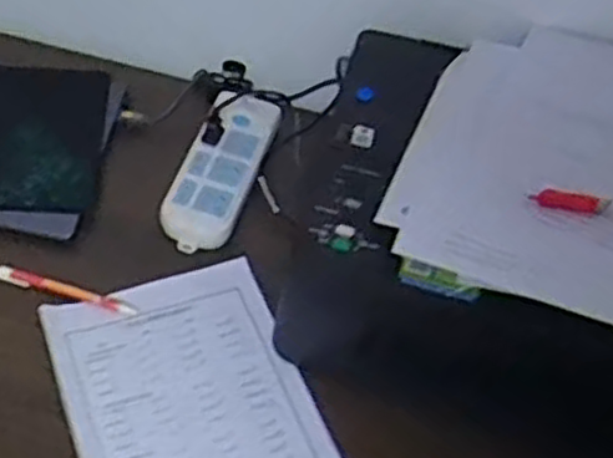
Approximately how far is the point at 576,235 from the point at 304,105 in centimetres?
37.4

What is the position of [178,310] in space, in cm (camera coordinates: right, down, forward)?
(-11.9, 7.6, 79.6)

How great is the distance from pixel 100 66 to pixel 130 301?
313 mm

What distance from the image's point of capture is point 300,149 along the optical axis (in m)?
0.93

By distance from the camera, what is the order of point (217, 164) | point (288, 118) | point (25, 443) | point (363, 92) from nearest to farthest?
point (25, 443) → point (363, 92) → point (217, 164) → point (288, 118)

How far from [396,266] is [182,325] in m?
0.22

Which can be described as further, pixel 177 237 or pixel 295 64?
pixel 295 64

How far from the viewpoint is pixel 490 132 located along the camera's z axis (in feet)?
2.51

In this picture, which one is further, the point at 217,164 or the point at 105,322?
the point at 217,164

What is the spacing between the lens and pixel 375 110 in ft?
2.52

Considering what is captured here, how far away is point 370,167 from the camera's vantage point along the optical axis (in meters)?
0.74

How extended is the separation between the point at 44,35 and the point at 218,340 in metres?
0.51

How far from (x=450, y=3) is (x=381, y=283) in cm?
32.6

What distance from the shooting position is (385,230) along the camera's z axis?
0.69m

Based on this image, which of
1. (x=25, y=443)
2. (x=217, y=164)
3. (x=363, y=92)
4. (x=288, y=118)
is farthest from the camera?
(x=288, y=118)

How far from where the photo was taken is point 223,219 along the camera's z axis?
844 millimetres

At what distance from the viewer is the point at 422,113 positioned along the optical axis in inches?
30.13

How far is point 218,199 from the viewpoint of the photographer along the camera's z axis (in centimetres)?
85.8

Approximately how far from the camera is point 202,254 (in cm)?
83.4

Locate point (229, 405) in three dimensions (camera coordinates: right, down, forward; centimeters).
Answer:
(-6.8, 15.4, 75.5)

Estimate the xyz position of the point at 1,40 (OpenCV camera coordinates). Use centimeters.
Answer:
(-35.5, -22.2, 97.0)

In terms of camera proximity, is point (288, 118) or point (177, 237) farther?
point (288, 118)

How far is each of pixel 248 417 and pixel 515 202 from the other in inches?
11.16
